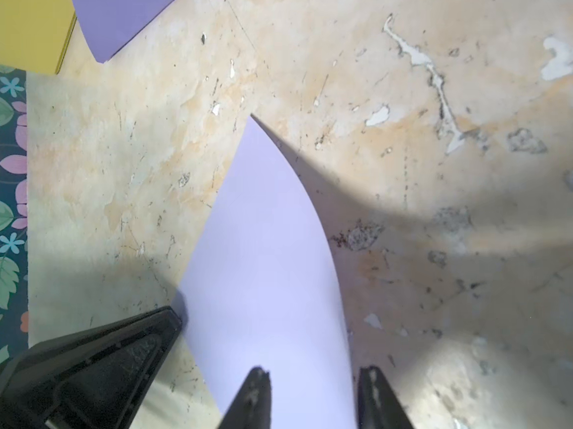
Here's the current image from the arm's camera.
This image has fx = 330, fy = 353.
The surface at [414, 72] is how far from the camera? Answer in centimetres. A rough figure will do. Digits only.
12
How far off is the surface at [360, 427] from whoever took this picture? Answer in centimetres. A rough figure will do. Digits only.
9
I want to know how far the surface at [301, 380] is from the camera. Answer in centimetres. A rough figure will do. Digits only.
16
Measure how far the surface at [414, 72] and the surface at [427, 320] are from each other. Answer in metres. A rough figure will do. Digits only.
0.08
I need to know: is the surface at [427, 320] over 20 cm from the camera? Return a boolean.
False
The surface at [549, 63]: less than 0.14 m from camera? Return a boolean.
True
